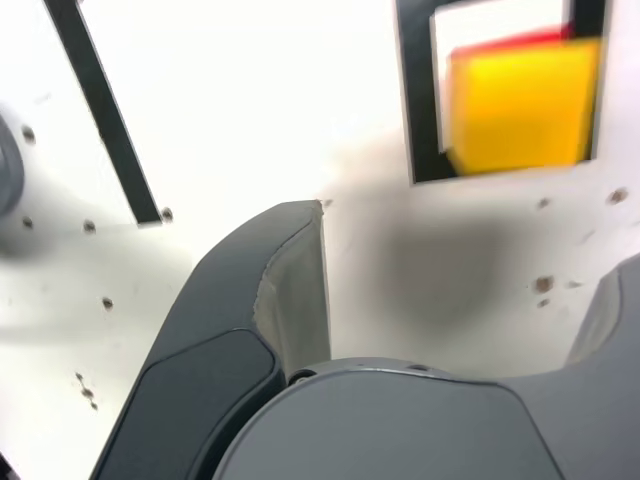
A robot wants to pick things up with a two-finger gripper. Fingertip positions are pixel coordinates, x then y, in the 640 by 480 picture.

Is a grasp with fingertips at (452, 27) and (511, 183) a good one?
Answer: Yes

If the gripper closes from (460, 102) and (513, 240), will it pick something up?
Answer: No

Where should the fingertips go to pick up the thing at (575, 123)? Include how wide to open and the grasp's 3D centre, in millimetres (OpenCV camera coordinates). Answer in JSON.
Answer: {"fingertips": [[508, 176], [513, 16]], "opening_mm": 63, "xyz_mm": [79, -56, 158]}

